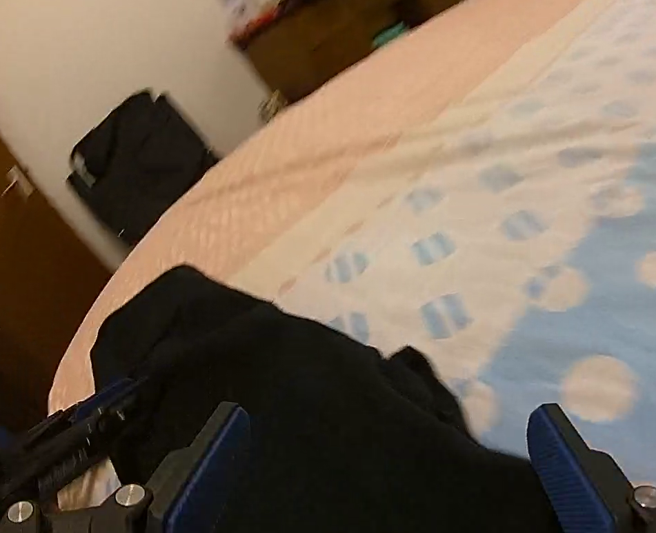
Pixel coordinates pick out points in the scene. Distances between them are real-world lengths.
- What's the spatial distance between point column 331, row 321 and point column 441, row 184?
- about 129 mm
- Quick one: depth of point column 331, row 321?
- about 248 mm
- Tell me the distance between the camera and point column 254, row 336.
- about 243 mm
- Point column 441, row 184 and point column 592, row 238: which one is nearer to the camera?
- point column 592, row 238
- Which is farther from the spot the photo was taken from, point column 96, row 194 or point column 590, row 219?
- point column 96, row 194
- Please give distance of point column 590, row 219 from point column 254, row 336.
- about 199 mm
